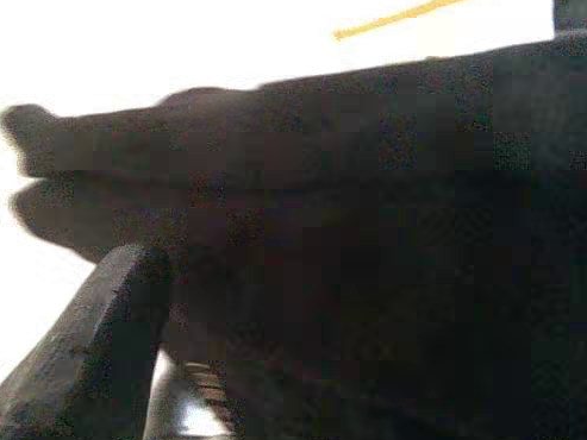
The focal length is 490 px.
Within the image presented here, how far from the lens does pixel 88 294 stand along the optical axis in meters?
0.072

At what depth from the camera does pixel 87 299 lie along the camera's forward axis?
0.071m

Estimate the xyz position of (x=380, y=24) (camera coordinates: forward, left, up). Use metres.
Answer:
(0.829, -0.148, 0.338)

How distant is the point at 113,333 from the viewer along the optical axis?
0.220 feet

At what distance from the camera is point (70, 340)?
2.47 inches

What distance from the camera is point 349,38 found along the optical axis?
869mm

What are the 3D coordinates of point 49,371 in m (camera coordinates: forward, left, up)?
(0.059, 0.032, -0.020)

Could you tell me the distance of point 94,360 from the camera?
6.2 centimetres

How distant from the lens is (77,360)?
0.198 ft

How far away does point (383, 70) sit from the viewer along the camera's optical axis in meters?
0.084

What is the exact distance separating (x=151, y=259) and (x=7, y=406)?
3.6cm

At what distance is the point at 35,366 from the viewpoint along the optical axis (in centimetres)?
6.0

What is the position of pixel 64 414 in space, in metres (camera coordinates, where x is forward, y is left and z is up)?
(0.055, 0.028, -0.024)
